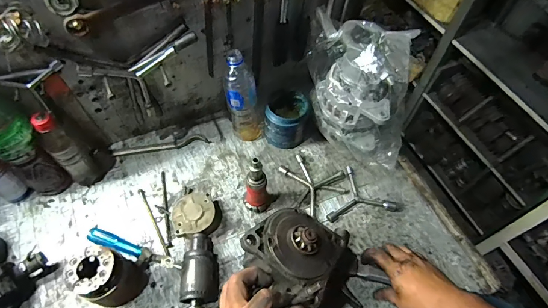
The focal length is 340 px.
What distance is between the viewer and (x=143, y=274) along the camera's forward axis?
0.611 m

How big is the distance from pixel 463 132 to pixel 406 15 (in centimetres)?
58.2

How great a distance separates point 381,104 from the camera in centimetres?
64.7

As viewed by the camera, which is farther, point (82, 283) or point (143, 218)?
point (143, 218)

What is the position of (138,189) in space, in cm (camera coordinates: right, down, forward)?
(-27.7, 7.3, 70.3)

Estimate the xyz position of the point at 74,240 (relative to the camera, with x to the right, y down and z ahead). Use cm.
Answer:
(-37.1, 16.2, 64.0)

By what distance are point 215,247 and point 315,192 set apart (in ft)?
0.751

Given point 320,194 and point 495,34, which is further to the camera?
point 495,34

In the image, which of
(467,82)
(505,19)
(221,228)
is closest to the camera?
(221,228)

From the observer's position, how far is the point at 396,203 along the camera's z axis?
2.293 feet

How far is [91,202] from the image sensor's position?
2.253 feet

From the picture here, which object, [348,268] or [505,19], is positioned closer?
[348,268]

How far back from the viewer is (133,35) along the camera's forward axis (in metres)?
0.575

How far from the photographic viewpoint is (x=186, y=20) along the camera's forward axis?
58.6 cm

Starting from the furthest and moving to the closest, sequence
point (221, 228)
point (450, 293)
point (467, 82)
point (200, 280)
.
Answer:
point (467, 82)
point (221, 228)
point (200, 280)
point (450, 293)

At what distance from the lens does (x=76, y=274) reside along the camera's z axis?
0.506m

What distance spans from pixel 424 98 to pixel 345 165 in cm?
101.2

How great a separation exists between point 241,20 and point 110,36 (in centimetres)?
22.5

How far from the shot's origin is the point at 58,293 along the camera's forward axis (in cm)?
59.4

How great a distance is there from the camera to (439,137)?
1.659 metres

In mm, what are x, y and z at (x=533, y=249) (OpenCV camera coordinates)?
(800, 294, 1059)

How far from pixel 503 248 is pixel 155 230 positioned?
1.117 metres

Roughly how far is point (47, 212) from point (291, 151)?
507mm
